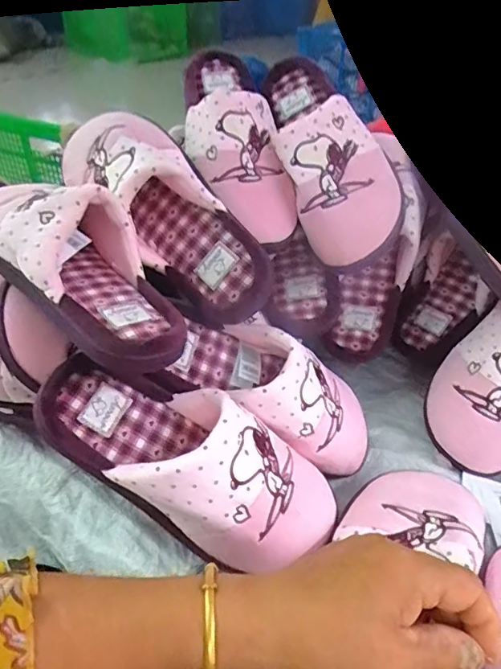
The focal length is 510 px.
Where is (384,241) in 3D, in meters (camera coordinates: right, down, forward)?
(0.123, -0.085, 0.466)

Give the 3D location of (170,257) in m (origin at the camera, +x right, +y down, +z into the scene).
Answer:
(-0.071, -0.068, 0.449)

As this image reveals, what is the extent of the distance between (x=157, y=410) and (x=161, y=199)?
19.1cm

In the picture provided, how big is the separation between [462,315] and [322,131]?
0.247m

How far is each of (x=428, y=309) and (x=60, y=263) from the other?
0.393 m

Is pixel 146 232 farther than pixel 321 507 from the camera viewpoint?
Yes

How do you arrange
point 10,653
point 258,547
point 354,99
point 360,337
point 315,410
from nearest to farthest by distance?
point 10,653 < point 258,547 < point 315,410 < point 360,337 < point 354,99

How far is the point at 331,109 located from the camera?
0.469 metres

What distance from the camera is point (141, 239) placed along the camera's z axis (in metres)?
0.460

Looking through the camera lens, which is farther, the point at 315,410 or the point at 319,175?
the point at 319,175

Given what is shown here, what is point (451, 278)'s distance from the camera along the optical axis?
56.6cm

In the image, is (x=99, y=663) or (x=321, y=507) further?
(x=321, y=507)

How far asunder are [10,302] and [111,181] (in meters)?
0.127

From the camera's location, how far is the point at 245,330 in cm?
43.9

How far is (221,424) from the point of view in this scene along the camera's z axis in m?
0.347

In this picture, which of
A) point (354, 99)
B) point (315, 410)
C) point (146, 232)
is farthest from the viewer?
point (354, 99)

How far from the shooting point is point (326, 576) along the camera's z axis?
0.871 feet

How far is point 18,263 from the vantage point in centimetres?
36.2

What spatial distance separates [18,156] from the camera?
1.254 meters

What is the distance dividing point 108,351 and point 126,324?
1.05 inches

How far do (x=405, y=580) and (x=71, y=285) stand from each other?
28.6 cm

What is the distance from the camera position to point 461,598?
10.39 inches

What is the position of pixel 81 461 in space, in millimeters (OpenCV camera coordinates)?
(-119, 89, 357)
